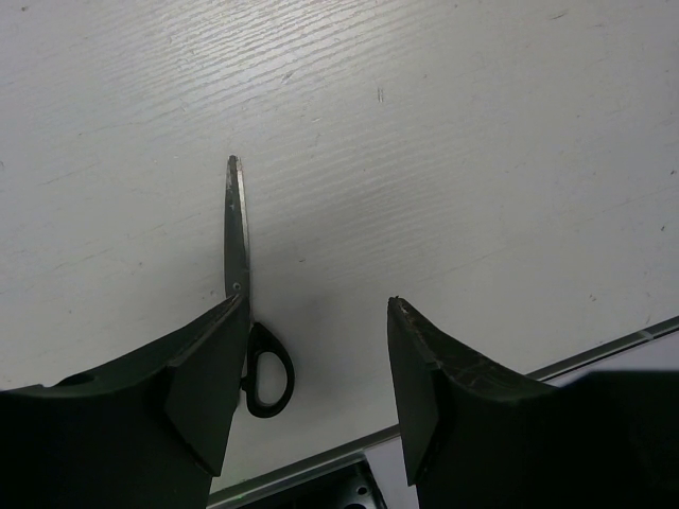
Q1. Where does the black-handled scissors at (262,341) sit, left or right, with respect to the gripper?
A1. left

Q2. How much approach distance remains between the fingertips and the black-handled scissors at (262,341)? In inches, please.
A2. 1.4 in

